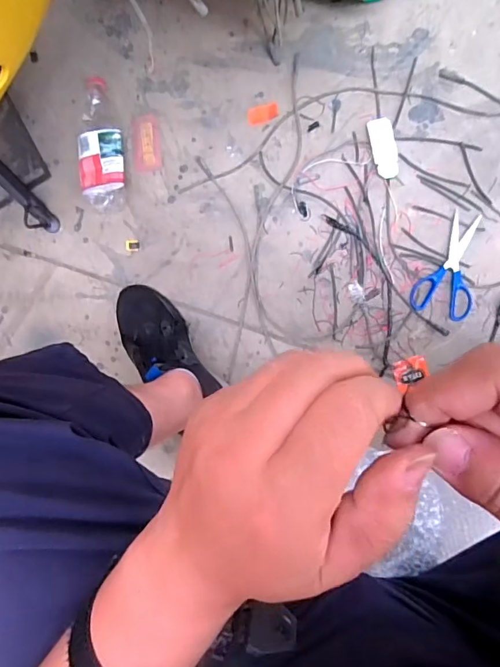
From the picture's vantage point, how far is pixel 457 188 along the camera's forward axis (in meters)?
0.684

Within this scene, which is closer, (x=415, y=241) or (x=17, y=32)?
(x=17, y=32)

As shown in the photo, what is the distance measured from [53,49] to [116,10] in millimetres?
124

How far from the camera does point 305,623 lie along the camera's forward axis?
340mm

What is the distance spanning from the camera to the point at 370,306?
2.318ft

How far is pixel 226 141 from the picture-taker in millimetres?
725

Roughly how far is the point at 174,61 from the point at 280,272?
0.392 meters

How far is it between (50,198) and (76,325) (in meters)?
0.224

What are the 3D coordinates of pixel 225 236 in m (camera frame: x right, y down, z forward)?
(-0.040, -0.159, 0.731)

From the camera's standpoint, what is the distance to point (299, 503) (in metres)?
0.136

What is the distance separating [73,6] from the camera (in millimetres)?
745

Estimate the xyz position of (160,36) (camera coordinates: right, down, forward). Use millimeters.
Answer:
(-148, -492, 737)

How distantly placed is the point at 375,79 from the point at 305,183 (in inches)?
7.55

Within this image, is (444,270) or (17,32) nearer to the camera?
(17,32)

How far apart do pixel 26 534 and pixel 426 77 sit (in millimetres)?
775

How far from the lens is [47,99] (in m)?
0.764

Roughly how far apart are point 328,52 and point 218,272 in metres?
0.386

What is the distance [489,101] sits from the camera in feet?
2.213

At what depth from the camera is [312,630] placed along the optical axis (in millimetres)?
333

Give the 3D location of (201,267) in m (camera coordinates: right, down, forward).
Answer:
(-0.081, -0.110, 0.739)
